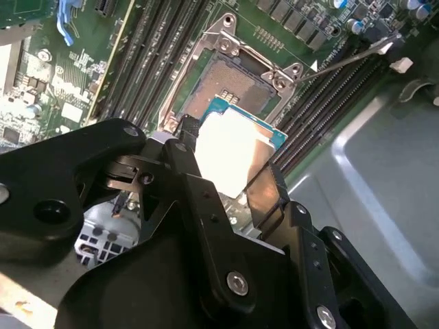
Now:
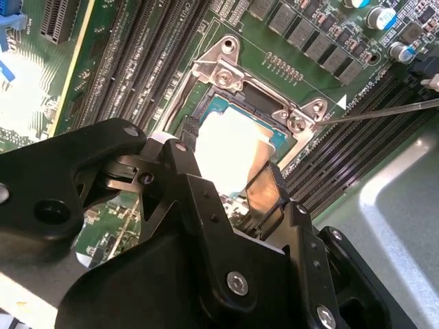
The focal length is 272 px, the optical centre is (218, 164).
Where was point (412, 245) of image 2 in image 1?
[366, 172]
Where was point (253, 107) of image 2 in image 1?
[246, 69]
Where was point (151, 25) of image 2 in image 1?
[173, 5]
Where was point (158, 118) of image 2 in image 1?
[174, 78]
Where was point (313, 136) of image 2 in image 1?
[293, 93]
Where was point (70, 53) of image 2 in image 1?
[111, 26]
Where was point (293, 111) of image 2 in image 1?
[276, 72]
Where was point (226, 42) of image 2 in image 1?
[226, 18]
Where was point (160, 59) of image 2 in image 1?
[177, 31]
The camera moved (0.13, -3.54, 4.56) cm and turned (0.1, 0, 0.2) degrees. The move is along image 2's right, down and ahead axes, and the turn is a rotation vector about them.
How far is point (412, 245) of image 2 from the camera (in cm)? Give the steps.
Same point in image 1: (366, 172)
Lens distortion: small
Corrected for the turn = (366, 172) rotated by (-0.1, 0, -0.2) degrees = (366, 172)
Shift in y = 172 - 245 = -73 px
Pixels from centre = 172 - 164 = 8 px
Depth = (focal length × move down - pixels from centre × move ahead) / shift = (272 × (-3.54) - 8 × 4.56) / (-73) = (-962.88 - 36.48) / (-73) = -999.36 / (-73) = 13.7 cm
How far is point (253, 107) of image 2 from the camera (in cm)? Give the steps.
Same point in image 1: (246, 69)
Lens distortion: small
Corrected for the turn = (246, 69) rotated by (-0.1, 0, -0.2) degrees = (246, 69)
Shift in y = 69 - 107 = -38 px
Pixels from centre = 69 - 164 = -95 px
Depth = (focal length × move down - pixels from centre × move ahead) / shift = (272 × (-3.54) - (-95) × 4.56) / (-38) = (-962.88 - (-433.2)) / (-38) = -529.68 / (-38) = 13.9 cm
